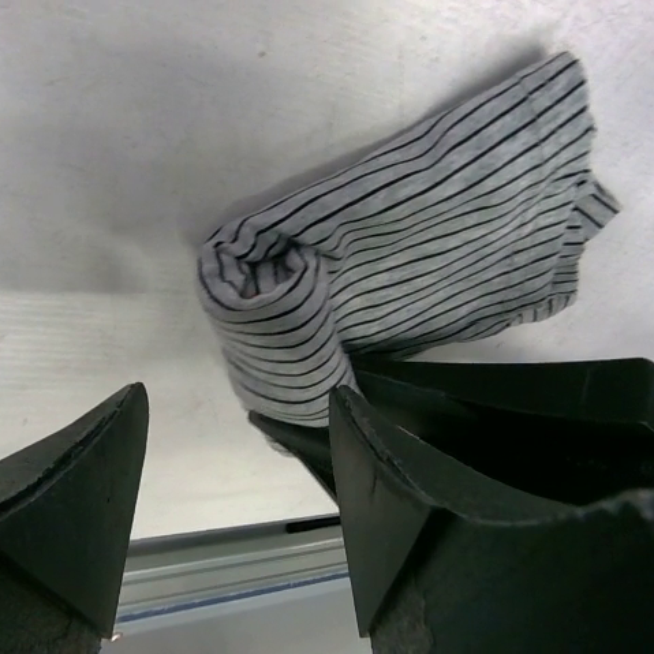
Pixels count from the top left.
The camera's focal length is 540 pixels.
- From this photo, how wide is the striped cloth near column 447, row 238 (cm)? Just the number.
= 13.7
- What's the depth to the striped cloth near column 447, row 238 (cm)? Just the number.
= 18.5
